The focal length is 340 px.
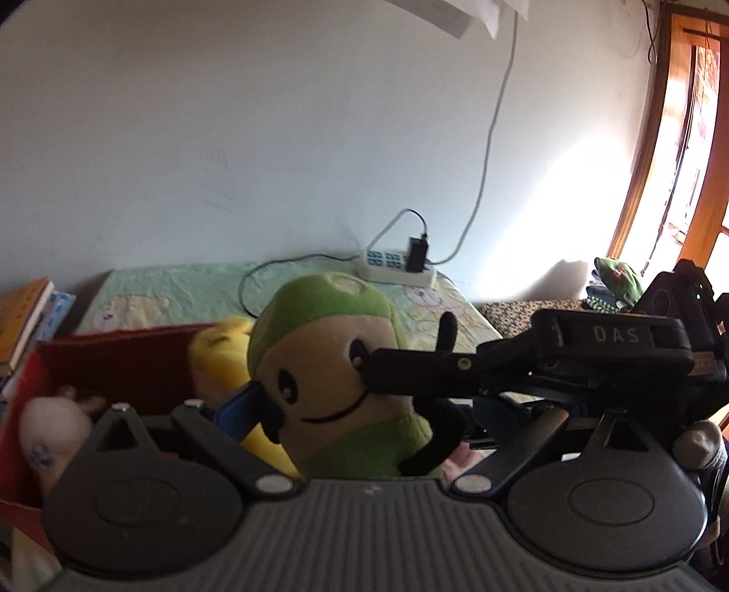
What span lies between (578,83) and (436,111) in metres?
0.53

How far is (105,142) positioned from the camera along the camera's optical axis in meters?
0.44

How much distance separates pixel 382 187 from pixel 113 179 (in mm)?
587

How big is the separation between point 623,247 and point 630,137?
0.46 meters

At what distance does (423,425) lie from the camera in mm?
135

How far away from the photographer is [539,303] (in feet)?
3.49

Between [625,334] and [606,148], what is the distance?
1220 mm

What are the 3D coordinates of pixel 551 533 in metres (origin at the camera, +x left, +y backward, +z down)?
(-0.030, -0.042, 0.039)

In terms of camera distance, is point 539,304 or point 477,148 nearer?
point 477,148

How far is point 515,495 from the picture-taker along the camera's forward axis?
0.06 metres

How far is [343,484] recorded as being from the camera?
0.197ft

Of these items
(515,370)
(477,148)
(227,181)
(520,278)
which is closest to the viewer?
(515,370)

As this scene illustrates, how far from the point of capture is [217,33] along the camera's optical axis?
0.42 meters

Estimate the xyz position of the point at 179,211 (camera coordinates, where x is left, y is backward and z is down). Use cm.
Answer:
(39.6, -59.0, -18.5)

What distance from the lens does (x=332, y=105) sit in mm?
591

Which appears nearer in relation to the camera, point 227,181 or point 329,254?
point 227,181

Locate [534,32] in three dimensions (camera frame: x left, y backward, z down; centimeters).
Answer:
(-41.4, -59.9, -70.7)

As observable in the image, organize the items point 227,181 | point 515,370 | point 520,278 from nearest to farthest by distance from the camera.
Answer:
point 515,370 < point 227,181 < point 520,278

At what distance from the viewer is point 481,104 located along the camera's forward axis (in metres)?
0.69

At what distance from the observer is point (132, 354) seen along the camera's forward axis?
271 mm

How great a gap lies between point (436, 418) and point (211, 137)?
2.108 ft

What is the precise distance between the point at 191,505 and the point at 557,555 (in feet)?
0.21
